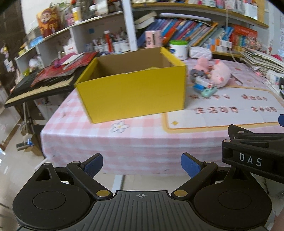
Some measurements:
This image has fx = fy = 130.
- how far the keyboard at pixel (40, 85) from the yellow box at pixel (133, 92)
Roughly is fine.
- 71 cm
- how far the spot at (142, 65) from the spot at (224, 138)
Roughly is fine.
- 35 cm
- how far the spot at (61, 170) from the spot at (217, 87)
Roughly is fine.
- 46 cm
